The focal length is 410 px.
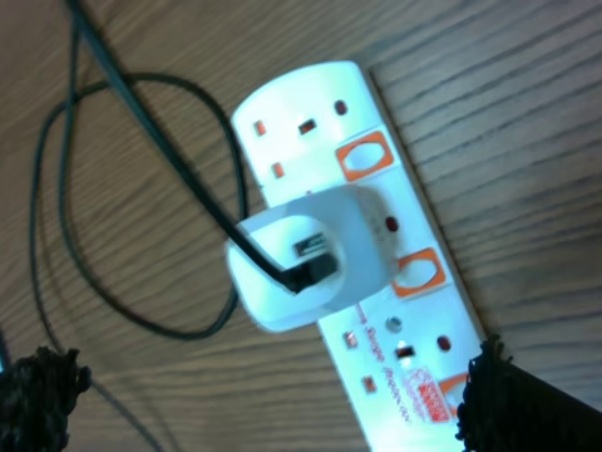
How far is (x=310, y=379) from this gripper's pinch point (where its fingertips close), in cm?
15.2

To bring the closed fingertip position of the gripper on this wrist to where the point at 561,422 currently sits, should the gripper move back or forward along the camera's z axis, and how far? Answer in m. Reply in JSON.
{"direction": "back", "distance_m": 0.026}

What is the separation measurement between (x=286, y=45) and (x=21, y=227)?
286mm

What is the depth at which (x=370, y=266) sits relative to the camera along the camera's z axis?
0.151m

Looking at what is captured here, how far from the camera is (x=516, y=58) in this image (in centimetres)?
16.9

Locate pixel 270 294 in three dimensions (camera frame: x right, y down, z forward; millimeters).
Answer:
(-13, 28, 168)

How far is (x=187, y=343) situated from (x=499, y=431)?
0.226 m

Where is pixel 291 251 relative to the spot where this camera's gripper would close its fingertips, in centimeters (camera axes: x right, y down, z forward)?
(0.3, -2.4, 6.6)

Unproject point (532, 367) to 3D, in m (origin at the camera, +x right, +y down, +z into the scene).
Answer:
(0.101, 0.062, 0.185)

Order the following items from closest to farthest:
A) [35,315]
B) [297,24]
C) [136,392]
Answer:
[297,24], [136,392], [35,315]

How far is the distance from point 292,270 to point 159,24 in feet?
0.639

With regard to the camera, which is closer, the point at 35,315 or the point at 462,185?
the point at 462,185

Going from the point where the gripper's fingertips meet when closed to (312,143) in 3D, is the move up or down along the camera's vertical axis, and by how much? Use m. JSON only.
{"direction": "up", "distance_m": 0.072}

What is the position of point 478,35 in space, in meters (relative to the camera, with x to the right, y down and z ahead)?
(0.074, -0.079, 0.174)

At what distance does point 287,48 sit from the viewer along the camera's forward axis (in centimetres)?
21.0

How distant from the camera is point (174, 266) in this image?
0.268 meters

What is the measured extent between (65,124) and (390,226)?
248 millimetres

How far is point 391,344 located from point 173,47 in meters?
0.207

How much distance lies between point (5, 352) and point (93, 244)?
0.193 m

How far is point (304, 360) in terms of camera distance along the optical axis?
0.776 feet

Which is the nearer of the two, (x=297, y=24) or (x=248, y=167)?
(x=297, y=24)

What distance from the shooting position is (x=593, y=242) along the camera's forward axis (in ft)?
0.553

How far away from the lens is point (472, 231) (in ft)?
0.613

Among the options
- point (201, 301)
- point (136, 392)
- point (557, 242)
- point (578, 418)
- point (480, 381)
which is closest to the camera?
point (578, 418)

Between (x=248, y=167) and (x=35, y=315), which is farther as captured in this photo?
(x=35, y=315)

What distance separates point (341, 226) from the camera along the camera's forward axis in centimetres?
15.1

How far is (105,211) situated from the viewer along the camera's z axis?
0.289m
